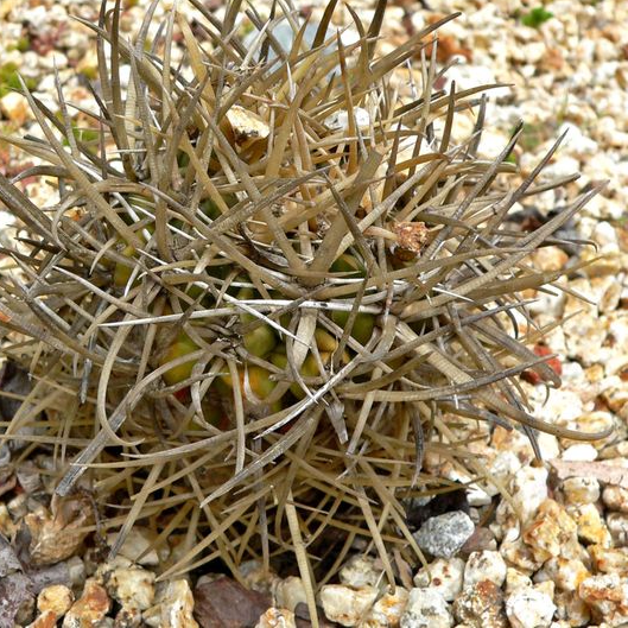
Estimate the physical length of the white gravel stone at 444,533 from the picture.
Roughly 1.4 centimetres.
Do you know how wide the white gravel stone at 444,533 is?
Roughly 1.0 centimetres.
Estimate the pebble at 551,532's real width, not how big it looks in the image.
Roughly 1.2 centimetres.
